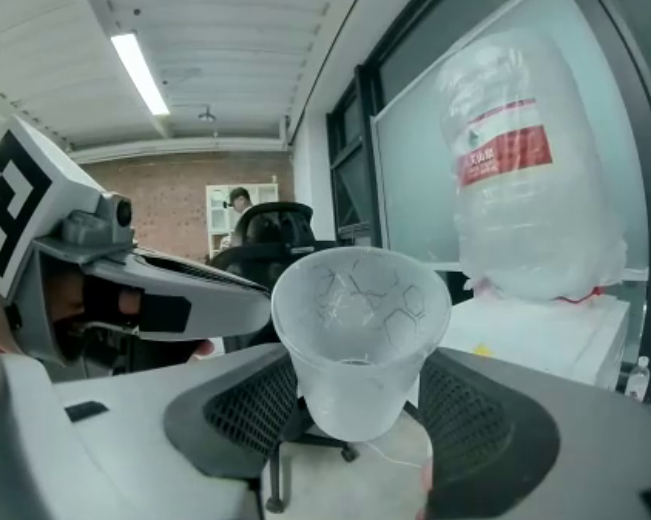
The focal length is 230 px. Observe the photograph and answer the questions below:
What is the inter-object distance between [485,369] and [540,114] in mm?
351

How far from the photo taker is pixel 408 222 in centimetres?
158.1

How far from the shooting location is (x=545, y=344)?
209 mm

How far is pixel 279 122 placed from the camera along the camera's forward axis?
130.22 inches

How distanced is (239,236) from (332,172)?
235.8 centimetres

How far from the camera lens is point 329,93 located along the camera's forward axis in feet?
7.514

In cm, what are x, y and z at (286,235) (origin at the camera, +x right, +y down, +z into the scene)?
(-12.0, -7.4, 70.7)

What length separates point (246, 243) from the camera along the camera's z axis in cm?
67.1

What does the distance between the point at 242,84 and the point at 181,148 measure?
1360mm

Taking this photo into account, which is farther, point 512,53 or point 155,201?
point 155,201

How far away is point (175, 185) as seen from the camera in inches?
124.39

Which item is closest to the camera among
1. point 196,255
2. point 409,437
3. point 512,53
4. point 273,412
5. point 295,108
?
point 273,412

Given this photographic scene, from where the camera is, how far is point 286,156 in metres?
3.606

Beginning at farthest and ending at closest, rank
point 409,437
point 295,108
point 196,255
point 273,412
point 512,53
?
point 196,255 > point 295,108 > point 409,437 > point 512,53 > point 273,412

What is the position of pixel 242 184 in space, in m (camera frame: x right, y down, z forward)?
(-1.283, -1.130, 3.430)

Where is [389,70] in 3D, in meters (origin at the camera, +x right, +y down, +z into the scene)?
(0.497, -1.620, 1.569)

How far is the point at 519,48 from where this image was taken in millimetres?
190

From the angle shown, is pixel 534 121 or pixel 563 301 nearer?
pixel 534 121

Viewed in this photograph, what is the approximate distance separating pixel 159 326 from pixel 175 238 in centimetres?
376.4

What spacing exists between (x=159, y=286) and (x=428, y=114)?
5.176ft

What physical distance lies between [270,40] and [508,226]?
8.494 feet

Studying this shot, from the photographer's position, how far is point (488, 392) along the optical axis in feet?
0.193

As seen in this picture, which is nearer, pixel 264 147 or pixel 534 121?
pixel 534 121
